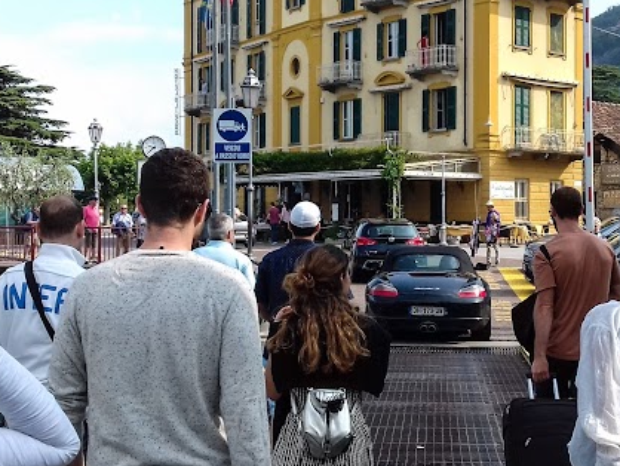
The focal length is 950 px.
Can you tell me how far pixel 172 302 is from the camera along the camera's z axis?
275 cm

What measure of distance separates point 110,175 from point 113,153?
6.16 m

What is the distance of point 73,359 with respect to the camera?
9.50ft

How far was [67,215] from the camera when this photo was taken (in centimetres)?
460

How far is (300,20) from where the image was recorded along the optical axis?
46442mm

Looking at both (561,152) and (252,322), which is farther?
(561,152)

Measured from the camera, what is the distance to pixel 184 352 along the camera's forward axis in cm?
274

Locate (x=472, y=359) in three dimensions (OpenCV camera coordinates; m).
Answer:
(2.05, 1.60, 11.92)

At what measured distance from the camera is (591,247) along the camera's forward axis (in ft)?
17.8

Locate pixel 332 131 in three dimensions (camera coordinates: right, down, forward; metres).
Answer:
(1.10, -4.81, 45.00)

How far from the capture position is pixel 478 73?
3824 centimetres

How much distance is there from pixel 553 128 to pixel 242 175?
49.5 feet

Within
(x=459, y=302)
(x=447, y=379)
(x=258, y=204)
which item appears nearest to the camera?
(x=447, y=379)

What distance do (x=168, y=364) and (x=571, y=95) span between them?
131 ft

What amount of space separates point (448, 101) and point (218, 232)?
33995 millimetres

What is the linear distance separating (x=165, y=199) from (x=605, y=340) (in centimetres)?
185

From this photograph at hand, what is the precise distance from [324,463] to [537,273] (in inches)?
85.1

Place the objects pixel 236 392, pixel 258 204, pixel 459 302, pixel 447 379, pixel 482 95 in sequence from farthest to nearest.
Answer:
pixel 258 204 > pixel 482 95 > pixel 459 302 > pixel 447 379 > pixel 236 392

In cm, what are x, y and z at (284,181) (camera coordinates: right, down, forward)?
(-120, -241, 4493)

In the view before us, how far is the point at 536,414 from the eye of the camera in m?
4.56

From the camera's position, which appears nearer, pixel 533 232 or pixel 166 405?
pixel 166 405

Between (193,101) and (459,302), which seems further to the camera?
(193,101)

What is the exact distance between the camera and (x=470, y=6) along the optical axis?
38.4 metres
